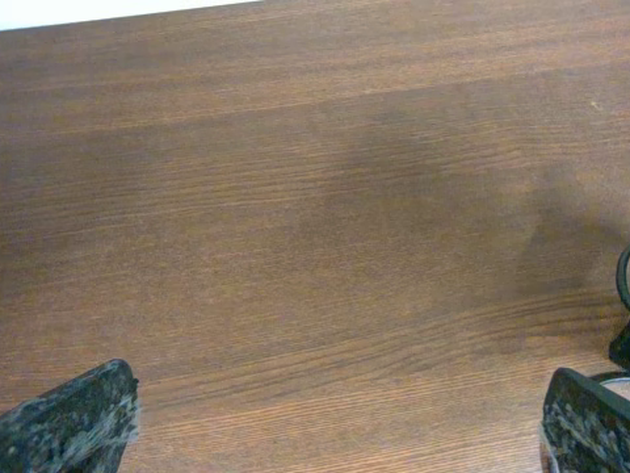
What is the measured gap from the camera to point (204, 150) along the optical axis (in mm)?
431

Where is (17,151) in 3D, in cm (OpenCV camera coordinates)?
(-29.2, -8.4, 44.2)

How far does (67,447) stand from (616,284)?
0.419m

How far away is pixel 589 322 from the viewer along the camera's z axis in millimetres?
350

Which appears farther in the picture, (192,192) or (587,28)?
(587,28)

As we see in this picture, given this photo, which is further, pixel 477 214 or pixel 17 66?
pixel 17 66

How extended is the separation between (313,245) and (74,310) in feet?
0.701

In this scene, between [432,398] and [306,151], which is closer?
[432,398]

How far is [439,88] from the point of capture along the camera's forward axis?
440 millimetres

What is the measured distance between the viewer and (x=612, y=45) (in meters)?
0.448

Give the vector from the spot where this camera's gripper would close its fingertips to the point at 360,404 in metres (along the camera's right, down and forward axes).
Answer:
(0.030, 0.101, 0.247)

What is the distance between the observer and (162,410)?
350 millimetres

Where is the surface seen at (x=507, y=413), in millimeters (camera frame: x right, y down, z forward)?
(156, 143, 331)

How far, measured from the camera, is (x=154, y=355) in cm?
36.6

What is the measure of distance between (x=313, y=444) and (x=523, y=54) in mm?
445

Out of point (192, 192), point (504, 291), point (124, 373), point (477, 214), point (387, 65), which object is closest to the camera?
point (124, 373)

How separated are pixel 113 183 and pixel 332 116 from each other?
0.732ft

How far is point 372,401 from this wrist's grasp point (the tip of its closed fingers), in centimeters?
26.9

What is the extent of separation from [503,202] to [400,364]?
181mm

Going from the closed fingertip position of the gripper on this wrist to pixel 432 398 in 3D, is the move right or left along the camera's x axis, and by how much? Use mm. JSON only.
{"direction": "right", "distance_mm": 89}

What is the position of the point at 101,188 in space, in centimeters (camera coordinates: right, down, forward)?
(-20.3, -4.6, 42.3)

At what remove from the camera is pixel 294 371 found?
0.354 metres

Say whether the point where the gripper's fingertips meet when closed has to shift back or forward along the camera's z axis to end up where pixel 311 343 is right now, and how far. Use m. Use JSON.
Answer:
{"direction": "forward", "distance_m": 0.265}

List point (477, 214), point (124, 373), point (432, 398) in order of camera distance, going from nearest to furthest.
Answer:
1. point (124, 373)
2. point (432, 398)
3. point (477, 214)

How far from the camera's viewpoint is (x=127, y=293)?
38.5cm

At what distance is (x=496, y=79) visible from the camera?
441 mm

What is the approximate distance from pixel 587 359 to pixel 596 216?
0.445 feet
